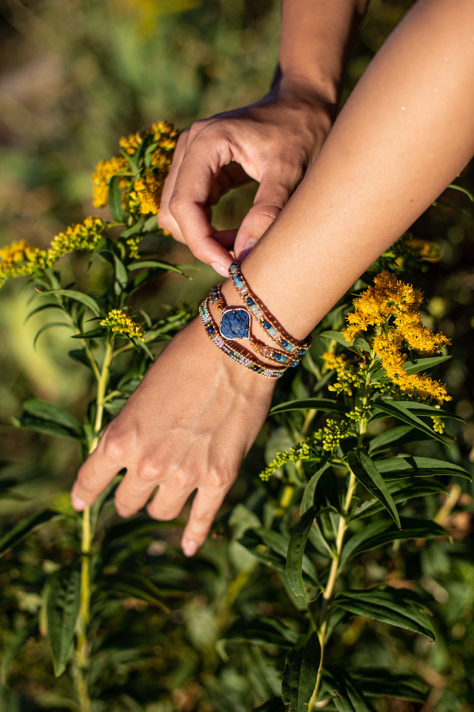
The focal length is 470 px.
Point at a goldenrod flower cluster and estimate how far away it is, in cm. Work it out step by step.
Pixel: (396, 332)
Edge pixels: (374, 279), (439, 403)
Apparent size = √((439 - 374)² + (403 - 279)²) = 140 px
Real size ≈ 8.0 cm
Depth = focal length × real size / apparent size = 470 × 8.0 / 140 = 26.9 cm
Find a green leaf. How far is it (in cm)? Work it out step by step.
Pixel: (62, 614)
Edge pixels: (57, 676), (68, 567)
Apparent size = √((68 - 57)² + (676 - 567)²) = 110 px
Real size ≈ 8.0 cm
Depth = focal length × real size / apparent size = 470 × 8.0 / 110 = 34.2 cm
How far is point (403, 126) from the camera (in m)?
0.23
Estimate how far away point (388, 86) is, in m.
0.23
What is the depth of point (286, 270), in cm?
27.4
